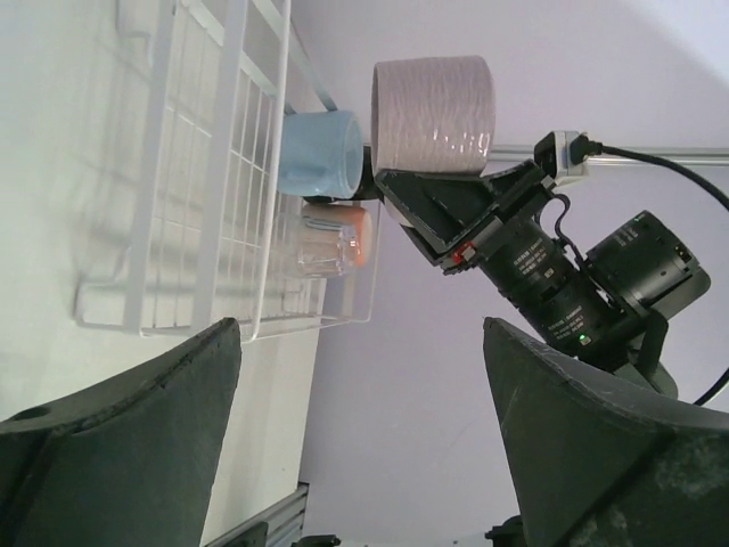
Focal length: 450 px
Query: Please compare pixel (68, 225) and pixel (614, 440) and say which is nearer to the camera. Reply in plain English.
Result: Pixel (614, 440).
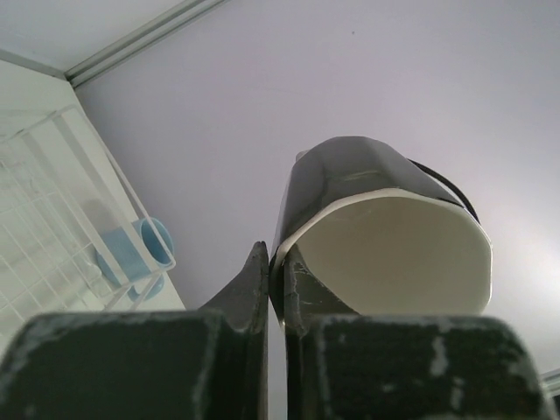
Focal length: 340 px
Query: Please compare pixel (206, 197) and pixel (63, 152) and say which is nearer to the camera. Reply in plain English.
Result: Pixel (63, 152).
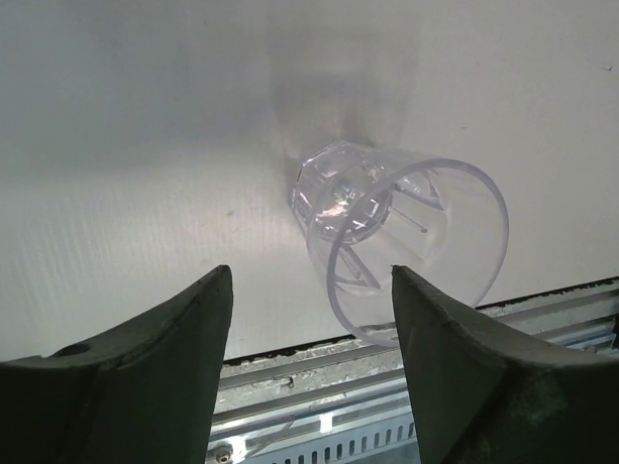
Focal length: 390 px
Query: Please compare pixel (396, 409) and pixel (306, 376) and say which is nearer to the camera. Reply in plain English.
Result: Pixel (306, 376).
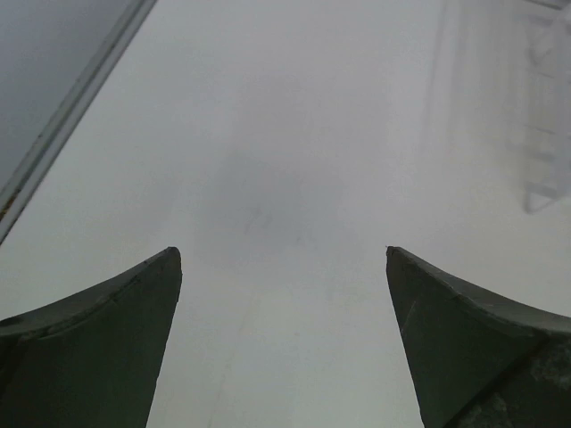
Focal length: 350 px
Query: Please compare pixel (111, 236) and pixel (363, 38) and say which is nearer to the camera. Reply in plain English.
Result: Pixel (111, 236).
